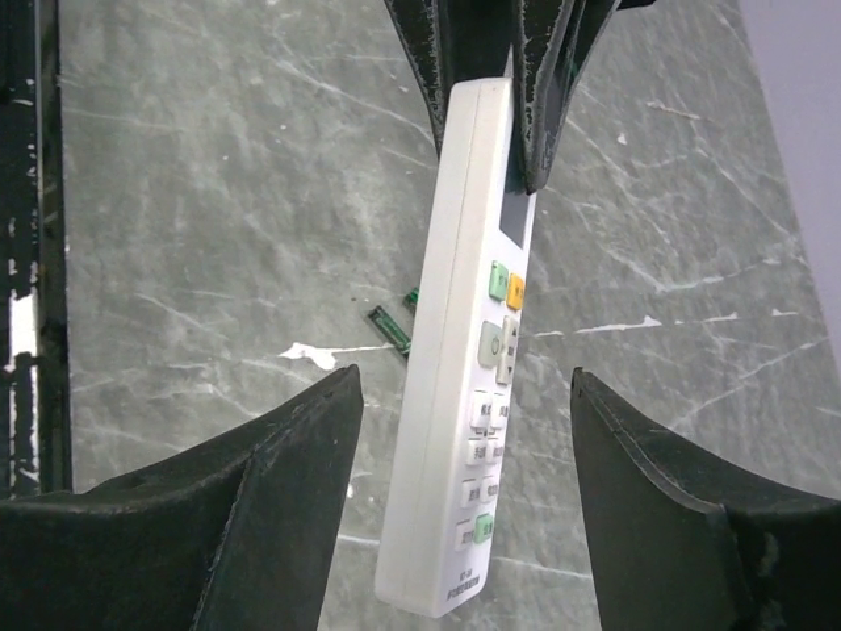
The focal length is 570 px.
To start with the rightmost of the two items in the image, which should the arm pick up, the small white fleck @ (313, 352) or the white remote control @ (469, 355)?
The white remote control
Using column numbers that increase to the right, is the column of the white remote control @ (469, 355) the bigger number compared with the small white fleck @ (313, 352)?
Yes
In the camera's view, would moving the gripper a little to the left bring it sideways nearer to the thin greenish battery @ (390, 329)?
Yes
